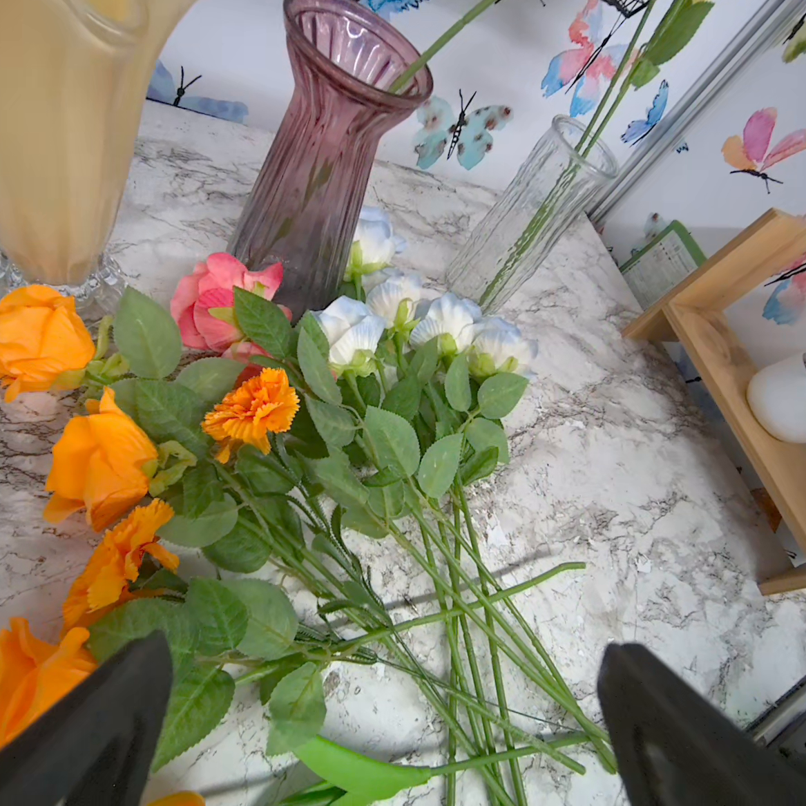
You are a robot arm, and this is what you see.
does the tool need to go right to center on the creamy yellow vase at (25,59)
No.
The gripper tips — how far from the purple vase at (291,199)? Report lengths in cm.
30.7 centimeters in a straight line.
Estimate the left/right move needed to align the gripper with the orange marigold at (260,410). Report lengths in cm.
Probably 7.5 centimeters left.
